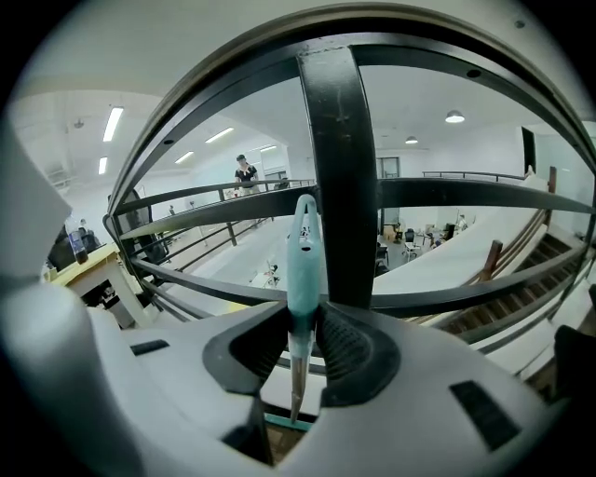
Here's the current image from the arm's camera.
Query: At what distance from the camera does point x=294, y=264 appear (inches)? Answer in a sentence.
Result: In camera coordinates, point x=294, y=264 has a depth of 3.5 in.
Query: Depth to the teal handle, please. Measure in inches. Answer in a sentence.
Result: The camera is separated from the teal handle by 3.5 in.
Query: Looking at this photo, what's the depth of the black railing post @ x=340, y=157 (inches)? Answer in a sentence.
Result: The estimated depth of the black railing post @ x=340, y=157 from the camera is 4.9 in.
